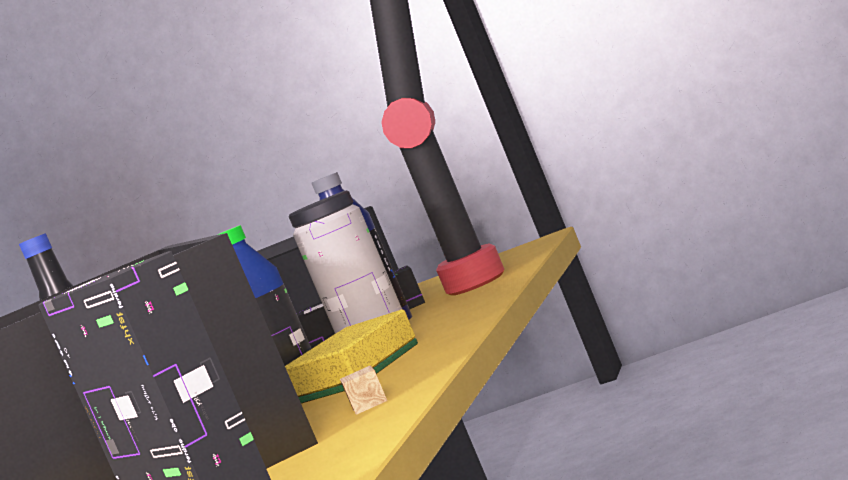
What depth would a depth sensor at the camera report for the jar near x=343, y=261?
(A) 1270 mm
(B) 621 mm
(A) 1270 mm
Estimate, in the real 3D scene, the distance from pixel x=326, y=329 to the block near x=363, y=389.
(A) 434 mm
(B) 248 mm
(A) 434 mm
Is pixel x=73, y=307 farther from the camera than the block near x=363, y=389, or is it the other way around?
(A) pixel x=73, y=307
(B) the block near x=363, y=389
(B) the block near x=363, y=389
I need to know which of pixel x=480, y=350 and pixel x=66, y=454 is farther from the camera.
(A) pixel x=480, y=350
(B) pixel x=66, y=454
(A) pixel x=480, y=350
